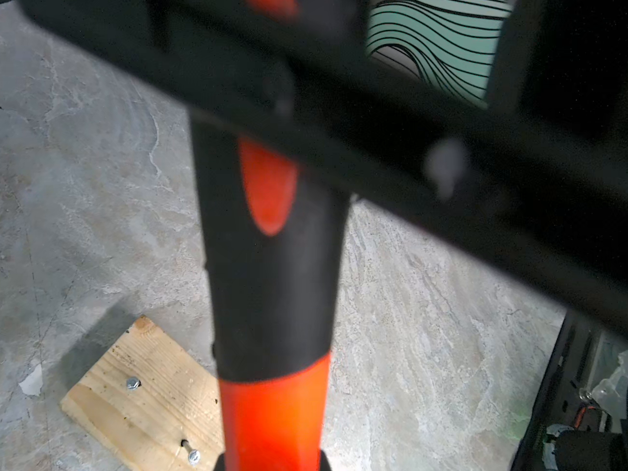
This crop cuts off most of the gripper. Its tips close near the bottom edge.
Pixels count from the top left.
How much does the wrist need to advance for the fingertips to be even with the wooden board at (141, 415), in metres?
0.101
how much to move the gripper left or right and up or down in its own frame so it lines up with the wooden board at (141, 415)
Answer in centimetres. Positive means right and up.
(-9.1, -9.4)
